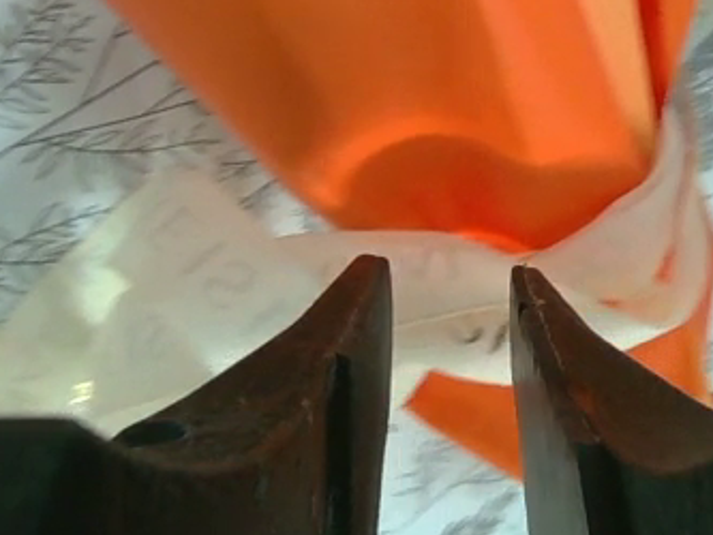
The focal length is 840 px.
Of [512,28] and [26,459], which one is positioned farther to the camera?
[512,28]

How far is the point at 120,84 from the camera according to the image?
0.18 meters

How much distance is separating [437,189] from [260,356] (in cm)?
8.1

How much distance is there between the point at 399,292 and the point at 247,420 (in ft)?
0.29

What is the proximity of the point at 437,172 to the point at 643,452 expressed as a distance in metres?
0.11

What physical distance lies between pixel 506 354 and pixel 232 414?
10.0 centimetres

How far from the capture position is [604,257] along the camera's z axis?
0.597 ft

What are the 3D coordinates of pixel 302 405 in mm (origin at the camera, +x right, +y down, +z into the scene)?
(-5, 13, 85)

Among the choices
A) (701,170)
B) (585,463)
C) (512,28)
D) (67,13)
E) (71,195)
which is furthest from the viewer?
(701,170)

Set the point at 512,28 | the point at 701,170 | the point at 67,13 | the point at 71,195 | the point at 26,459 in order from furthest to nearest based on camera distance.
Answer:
the point at 701,170 → the point at 71,195 → the point at 67,13 → the point at 512,28 → the point at 26,459

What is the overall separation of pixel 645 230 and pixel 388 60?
7.3 centimetres

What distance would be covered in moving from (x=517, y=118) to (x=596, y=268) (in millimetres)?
42

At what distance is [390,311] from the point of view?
14.4cm

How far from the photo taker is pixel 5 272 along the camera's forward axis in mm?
196

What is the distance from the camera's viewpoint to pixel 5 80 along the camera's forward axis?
6.78 inches

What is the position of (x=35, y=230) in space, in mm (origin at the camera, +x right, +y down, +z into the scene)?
(-71, -9, 194)

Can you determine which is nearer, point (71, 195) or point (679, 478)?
point (679, 478)

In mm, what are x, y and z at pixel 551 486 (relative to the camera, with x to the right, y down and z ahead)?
(19, 22, 84)

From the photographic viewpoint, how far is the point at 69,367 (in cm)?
21.2

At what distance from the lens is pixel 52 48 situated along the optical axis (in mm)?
172

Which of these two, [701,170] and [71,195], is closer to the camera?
[71,195]

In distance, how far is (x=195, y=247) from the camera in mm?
186

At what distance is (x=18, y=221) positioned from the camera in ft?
0.62
